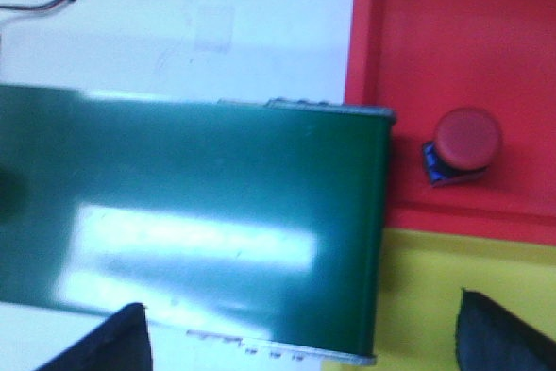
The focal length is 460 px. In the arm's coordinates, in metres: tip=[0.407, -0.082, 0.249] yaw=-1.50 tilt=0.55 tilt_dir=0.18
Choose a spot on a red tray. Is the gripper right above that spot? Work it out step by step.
Red tray: at (529, 48)
Where the gripper would land: (328, 311)
Error right in the image ≈ 0.155 m
Error up in the image ≈ 0.190 m
Image right, in the arm's axes = (cos(yaw), sin(yaw)) = (cos(-1.50), sin(-1.50)) = (0.071, -0.997)
Image up, in the arm's axes = (-sin(yaw), cos(yaw)) = (0.997, 0.071)
Move = error right · image right + error up · image up = 0.155 · (0.071, -0.997) + 0.190 · (0.997, 0.071) = (0.200, -0.141) m
New position = tip + move = (0.407, -0.082) + (0.200, -0.141) = (0.607, -0.223) m
Distance to move = √(0.200² + (-0.141)²) = 0.245 m
Lined up (within 0.02 m)? 0.245 ≥ 0.02, so no
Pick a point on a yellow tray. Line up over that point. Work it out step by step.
Yellow tray: at (444, 321)
Where the gripper would land: (328, 311)
Error right in the image ≈ 0.080 m
Error up in the image ≈ -0.010 m
Image right, in the arm's axes = (cos(yaw), sin(yaw)) = (cos(-1.50), sin(-1.50)) = (0.071, -0.997)
Image up, in the arm's axes = (-sin(yaw), cos(yaw)) = (0.997, 0.071)
Move = error right · image right + error up · image up = 0.080 · (0.071, -0.997) + (-0.010) · (0.997, 0.071) = (-0.004, -0.080) m
New position = tip + move = (0.407, -0.082) + (-0.004, -0.080) = (0.403, -0.162) m
Distance to move = √((-0.004)² + (-0.080)²) = 0.080 m
Lined up to begin with (within 0.02 m)? 0.080 ≥ 0.02, so no
